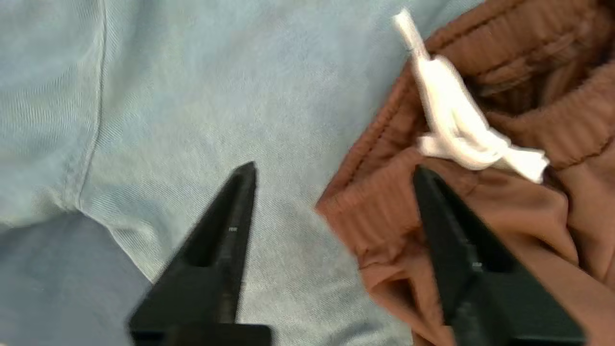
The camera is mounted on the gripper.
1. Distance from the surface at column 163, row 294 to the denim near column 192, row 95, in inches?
Looks like 4.7 in.
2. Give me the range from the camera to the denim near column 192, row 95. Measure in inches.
I'd estimate 6.2 in.
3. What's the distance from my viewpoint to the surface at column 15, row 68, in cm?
The camera is 14.8 cm from the surface at column 15, row 68.
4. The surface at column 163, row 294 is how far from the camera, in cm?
It's roughly 6.3 cm from the lens.
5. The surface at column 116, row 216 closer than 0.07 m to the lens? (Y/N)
N.
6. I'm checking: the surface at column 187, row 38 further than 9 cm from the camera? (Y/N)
Y.
